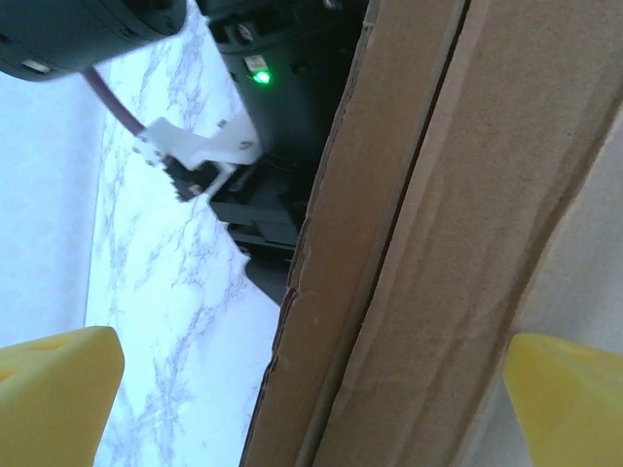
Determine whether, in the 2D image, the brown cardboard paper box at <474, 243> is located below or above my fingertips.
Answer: above
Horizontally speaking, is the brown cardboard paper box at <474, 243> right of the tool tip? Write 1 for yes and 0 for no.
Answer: 1
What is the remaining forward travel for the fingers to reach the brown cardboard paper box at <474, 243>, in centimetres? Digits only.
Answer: 0.7
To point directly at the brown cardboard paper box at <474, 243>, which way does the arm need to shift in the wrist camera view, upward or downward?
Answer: up
